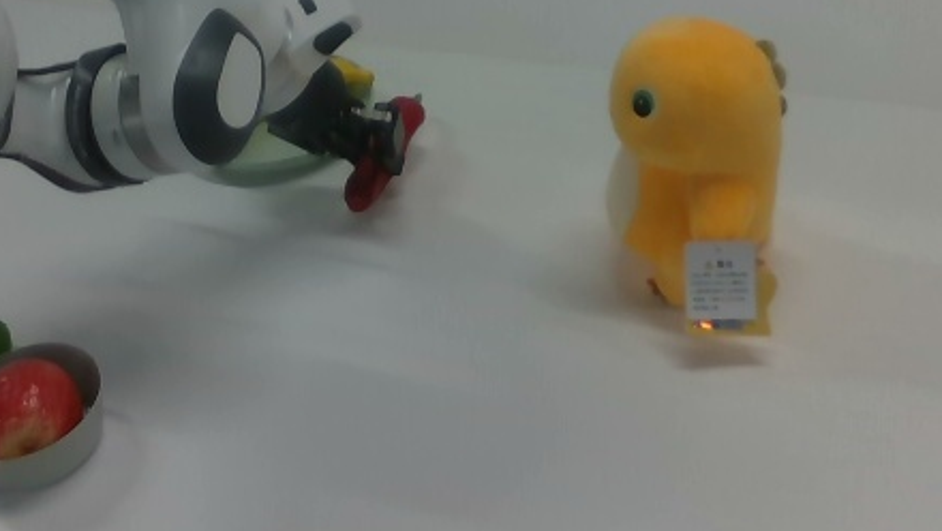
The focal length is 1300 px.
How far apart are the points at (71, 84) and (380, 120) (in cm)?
26.9
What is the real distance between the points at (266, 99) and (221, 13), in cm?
10.7
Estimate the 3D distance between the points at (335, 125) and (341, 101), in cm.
3.5
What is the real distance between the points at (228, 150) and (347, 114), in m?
0.184
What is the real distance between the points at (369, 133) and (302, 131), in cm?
8.2
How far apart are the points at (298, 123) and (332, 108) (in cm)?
3.1
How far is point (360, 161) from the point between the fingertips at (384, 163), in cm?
2.2
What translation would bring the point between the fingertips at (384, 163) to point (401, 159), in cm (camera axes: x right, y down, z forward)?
1.5, -0.5, -2.2
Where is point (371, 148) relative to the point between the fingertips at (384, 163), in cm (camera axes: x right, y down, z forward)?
-1.2, -1.6, -6.1
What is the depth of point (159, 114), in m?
0.899
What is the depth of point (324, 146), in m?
1.146
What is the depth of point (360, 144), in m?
1.126
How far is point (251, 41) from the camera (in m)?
0.947
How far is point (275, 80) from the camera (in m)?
1.011
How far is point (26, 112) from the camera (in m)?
0.916
